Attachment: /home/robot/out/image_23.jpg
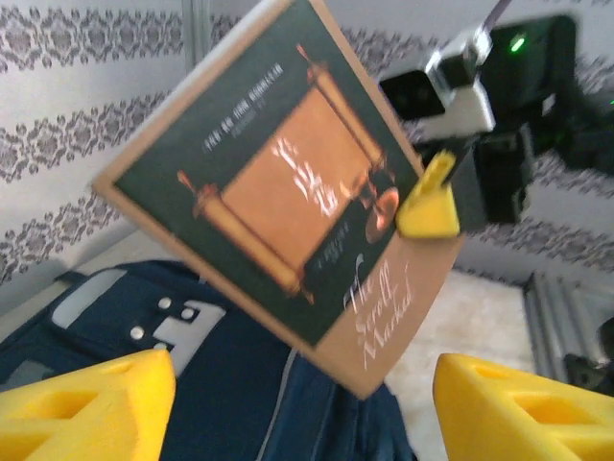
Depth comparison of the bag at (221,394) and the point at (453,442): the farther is the bag at (221,394).
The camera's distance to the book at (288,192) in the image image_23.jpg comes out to 19.5 centimetres.
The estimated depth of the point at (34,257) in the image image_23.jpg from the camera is 55.8 centimetres.
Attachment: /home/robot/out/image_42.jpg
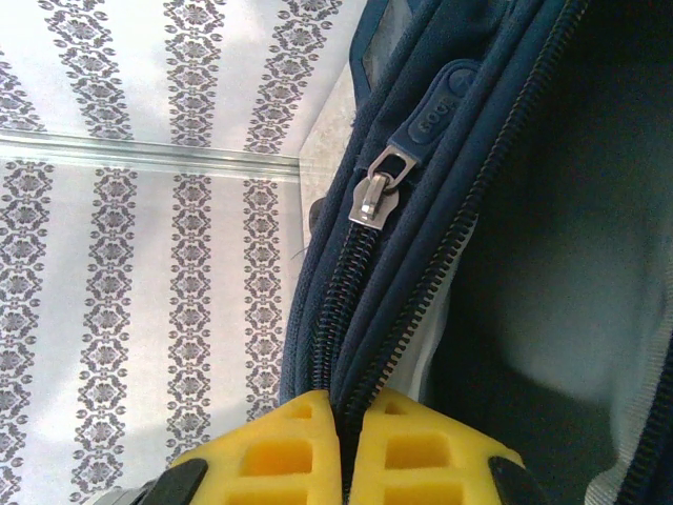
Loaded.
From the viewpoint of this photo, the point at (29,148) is 70.7 centimetres away.
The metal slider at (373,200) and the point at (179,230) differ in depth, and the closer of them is the metal slider at (373,200).
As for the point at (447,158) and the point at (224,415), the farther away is the point at (224,415).
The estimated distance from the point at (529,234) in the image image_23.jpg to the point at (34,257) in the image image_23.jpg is 83.1 centimetres.
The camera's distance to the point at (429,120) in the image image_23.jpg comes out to 28.2 centimetres.
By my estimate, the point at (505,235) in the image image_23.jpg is 70.8 centimetres from the camera.
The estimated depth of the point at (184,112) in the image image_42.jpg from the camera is 68.4 centimetres.
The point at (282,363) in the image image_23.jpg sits 41.5 centimetres from the camera.
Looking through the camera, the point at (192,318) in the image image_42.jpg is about 74.5 centimetres away.
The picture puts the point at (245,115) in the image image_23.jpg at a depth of 17.8 centimetres.
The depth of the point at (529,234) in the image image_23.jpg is 69.1 centimetres.
